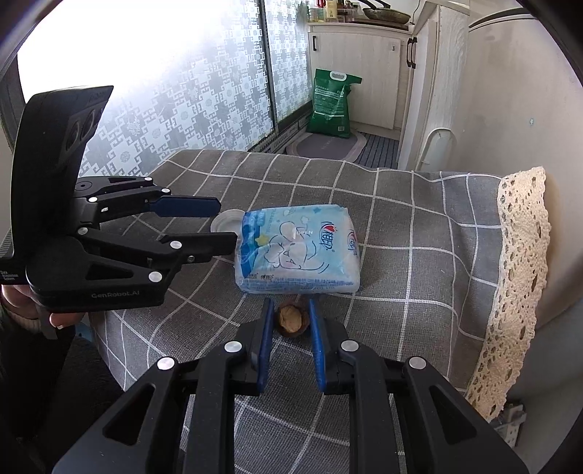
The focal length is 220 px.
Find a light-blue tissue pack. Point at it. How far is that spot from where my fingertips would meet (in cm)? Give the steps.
Where the fingertips would meet: pixel (292, 307), depth ≈ 12.9 cm
Light-blue tissue pack: pixel (300, 249), depth ≈ 12.8 cm
Ahead = object depth − fingertip depth = 12.8 − 12.9 = -0.1 cm
Right of the fingertips ≈ 0.5 cm
Down from the fingertips ≈ -3.5 cm
Distance = √(ahead² + right² + down²) = √((-0.1)² + 0.5² + (-3.5)²) = 3.5 cm
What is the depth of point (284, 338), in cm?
11.2
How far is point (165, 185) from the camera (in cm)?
19.8
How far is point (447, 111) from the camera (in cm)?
30.8
